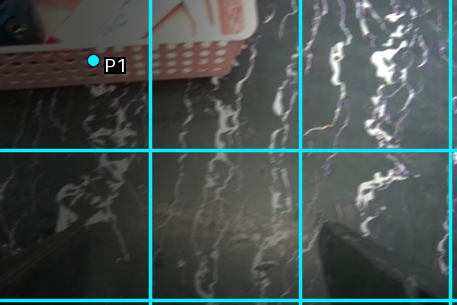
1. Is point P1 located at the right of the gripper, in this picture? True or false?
false
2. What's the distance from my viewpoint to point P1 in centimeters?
35.7 cm
